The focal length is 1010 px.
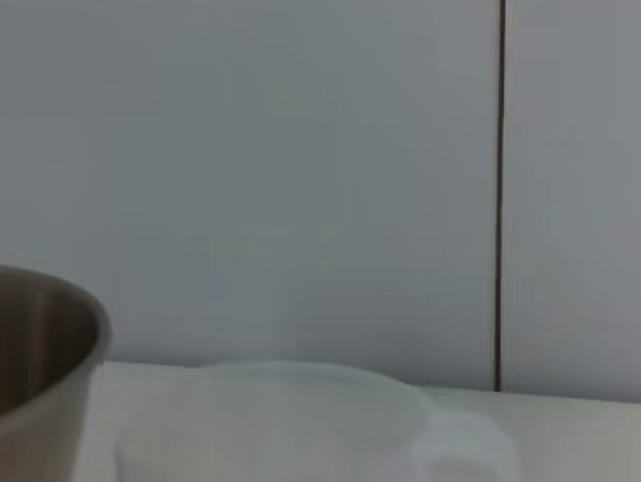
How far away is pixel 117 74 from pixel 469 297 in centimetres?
21.0

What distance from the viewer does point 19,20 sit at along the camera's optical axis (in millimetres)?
518

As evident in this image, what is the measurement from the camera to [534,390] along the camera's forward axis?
50.8 centimetres

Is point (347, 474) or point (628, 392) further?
point (628, 392)

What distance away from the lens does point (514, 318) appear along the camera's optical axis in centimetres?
50.1

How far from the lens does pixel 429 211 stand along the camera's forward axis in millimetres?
496

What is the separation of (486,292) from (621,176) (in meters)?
0.085

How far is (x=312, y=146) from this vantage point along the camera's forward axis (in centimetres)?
50.0

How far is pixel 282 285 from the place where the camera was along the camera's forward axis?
522 mm

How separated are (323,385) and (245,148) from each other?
125mm

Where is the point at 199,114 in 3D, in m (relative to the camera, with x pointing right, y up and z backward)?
(-0.061, 0.064, -0.509)

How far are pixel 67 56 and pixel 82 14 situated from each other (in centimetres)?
2.3

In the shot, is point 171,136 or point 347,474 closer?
point 347,474

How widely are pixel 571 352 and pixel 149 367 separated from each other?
0.707 ft

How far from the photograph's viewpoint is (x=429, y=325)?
20.10 inches

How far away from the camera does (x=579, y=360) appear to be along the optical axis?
0.498m

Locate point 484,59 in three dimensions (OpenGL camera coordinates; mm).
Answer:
(77, 85, -471)

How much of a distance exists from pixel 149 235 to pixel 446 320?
0.160 m

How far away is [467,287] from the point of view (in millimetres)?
501

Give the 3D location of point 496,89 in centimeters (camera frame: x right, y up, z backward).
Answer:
(8.3, 7.1, -47.4)
